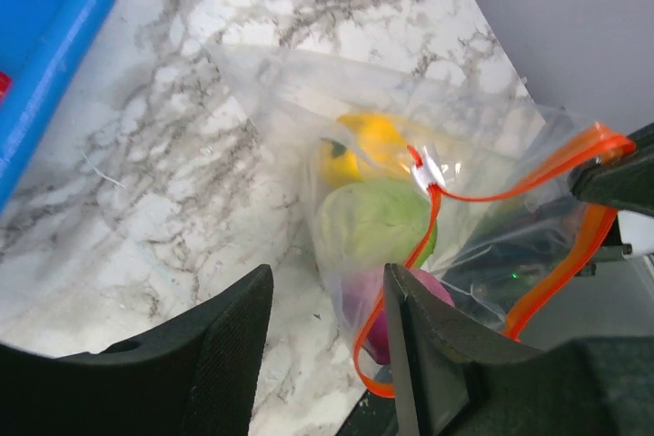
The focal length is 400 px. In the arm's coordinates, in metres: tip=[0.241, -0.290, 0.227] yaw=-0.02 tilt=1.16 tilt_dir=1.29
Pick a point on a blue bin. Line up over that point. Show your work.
Blue bin: pixel (21, 36)
Where the gripper would land: (201, 291)
Gap right in the image ≈ -0.141 m
Gap up in the image ≈ 0.177 m
Image right, in the arm's axes = (cos(yaw), sin(yaw)) = (cos(-0.02), sin(-0.02)) = (1.000, -0.020)
Image up, in the arm's axes = (-sin(yaw), cos(yaw)) = (0.020, 1.000)
Move = gap right × image right + gap up × image up = -0.141 × (1.000, -0.020) + 0.177 × (0.020, 1.000) = (-0.137, 0.180) m
New position = tip + move = (0.241, -0.290) + (-0.137, 0.180) = (0.104, -0.110) m
Length of the move = √((-0.137)² + 0.180²) = 0.226 m
Lined up before moving (within 0.02 m)? 0.226 ≥ 0.02, so no
